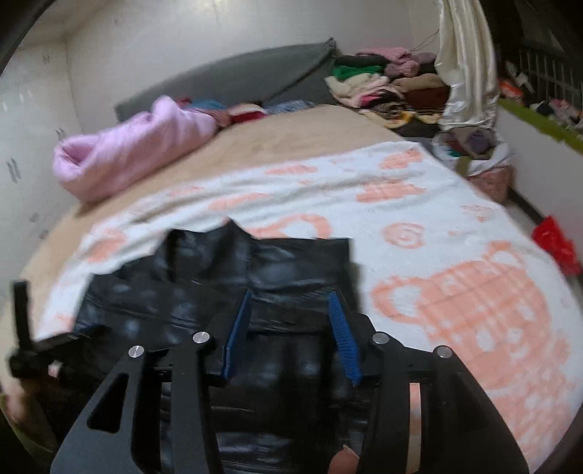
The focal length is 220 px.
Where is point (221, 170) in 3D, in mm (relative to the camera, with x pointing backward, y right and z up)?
(-652, -212, 212)

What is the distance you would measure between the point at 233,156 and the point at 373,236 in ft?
2.078

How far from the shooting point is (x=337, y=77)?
4.349 ft

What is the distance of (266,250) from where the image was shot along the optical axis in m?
0.302

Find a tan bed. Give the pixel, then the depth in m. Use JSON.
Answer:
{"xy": [291, 134], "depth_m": 0.868}

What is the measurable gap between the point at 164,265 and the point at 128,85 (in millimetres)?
2451

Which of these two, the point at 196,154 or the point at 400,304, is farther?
the point at 196,154

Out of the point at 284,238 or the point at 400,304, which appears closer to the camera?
the point at 400,304

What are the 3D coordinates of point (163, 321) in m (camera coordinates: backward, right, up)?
(-0.210, -0.142, -0.092)

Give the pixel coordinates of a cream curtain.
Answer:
(466, 61)

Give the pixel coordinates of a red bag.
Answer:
[554, 244]

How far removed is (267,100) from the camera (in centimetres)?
158.5

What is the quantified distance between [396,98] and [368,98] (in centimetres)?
20.1

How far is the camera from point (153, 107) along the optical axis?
96.3 cm

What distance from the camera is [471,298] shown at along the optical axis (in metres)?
0.190

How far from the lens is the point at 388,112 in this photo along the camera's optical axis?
1.167 m

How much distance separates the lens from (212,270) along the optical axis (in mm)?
271

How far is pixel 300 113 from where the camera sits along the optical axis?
1.310m

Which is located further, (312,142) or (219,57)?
(219,57)

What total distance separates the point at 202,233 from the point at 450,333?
390mm

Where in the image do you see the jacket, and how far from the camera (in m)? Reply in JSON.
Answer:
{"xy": [226, 269], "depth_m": 0.271}
